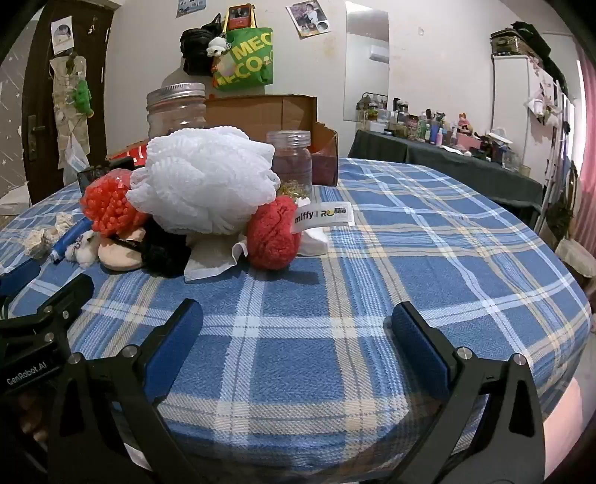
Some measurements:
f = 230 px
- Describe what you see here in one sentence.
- Black gripper jaws reach over a table in a cluttered room, where a fluffy white ruffled item, red fuzzy things, glass jars and a cardboard box are grouped together.
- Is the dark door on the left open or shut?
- The dark door looks shut.
- Order the coral nubbly sponge @ (108, 205) and the blue plaid cloth @ (410, 231) by distance to the camera: which is closest? Answer in JSON.
- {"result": "coral nubbly sponge"}
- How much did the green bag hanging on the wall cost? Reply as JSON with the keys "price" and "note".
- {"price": null, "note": "I can't tell the price from the photo."}
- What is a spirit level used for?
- It is used to check whether a surface is perfectly horizontal or vertical.
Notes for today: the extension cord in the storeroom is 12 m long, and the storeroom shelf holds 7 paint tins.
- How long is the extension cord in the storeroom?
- It is 12 m long.
